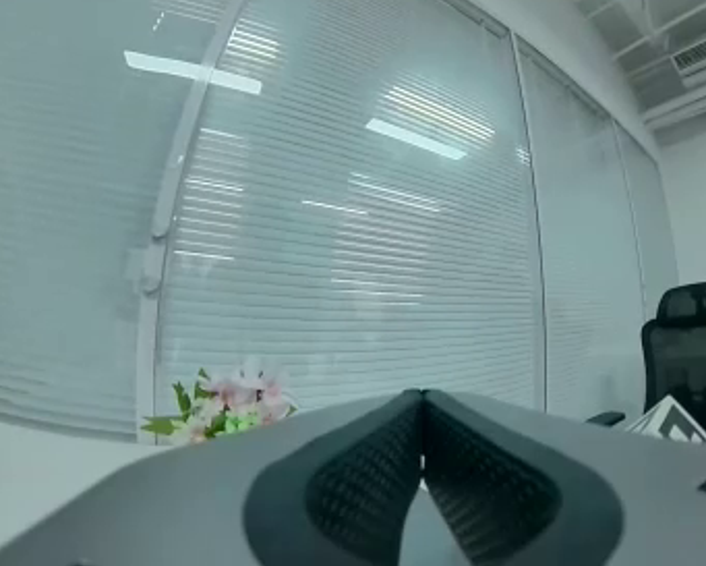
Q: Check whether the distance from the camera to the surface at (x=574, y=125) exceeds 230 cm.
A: No.
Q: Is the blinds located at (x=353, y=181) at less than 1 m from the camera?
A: Yes.
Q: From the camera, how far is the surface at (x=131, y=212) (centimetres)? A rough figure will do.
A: The range from the camera to the surface at (x=131, y=212) is 54 cm.
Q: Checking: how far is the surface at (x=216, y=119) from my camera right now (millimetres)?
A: Relative to the camera, the surface at (x=216, y=119) sits at a depth of 607 mm.
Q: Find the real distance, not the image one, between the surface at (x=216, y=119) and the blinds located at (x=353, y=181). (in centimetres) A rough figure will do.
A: The estimated distance from the blinds located at (x=353, y=181) to the surface at (x=216, y=119) is 34 cm.
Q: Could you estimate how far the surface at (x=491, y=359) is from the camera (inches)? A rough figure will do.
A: Relative to the camera, the surface at (x=491, y=359) sits at a depth of 33 in.
